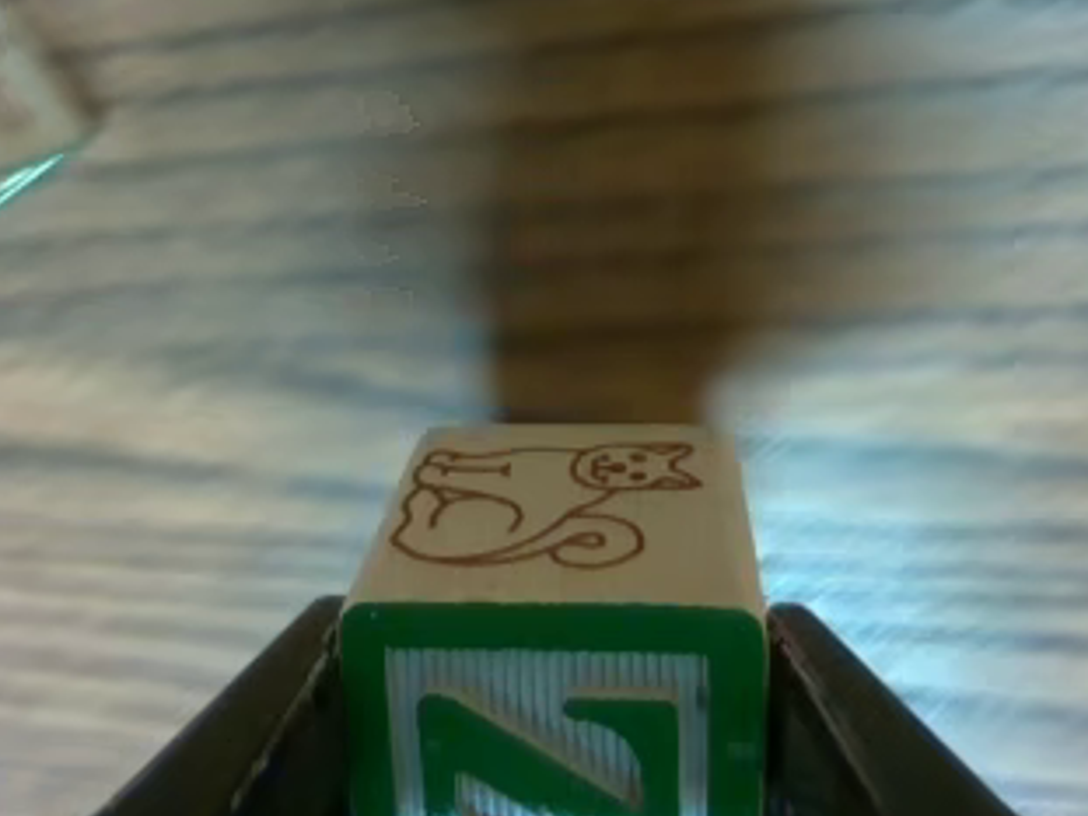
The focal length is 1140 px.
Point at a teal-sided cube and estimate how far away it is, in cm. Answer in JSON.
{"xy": [554, 649], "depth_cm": 8.1}
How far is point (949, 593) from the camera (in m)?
0.124
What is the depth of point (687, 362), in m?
0.120
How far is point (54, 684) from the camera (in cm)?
14.5
